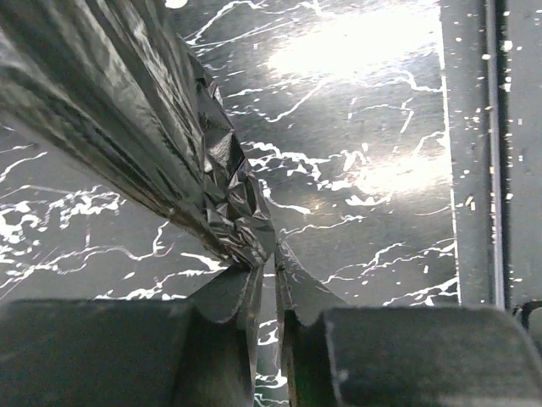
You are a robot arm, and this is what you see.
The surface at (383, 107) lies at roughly ten inches from the camera.
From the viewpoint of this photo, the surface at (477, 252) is eleven inches away.
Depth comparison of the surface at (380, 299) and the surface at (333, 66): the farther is the surface at (380, 299).
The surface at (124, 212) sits eleven inches from the camera.
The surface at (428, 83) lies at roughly ten inches from the camera.
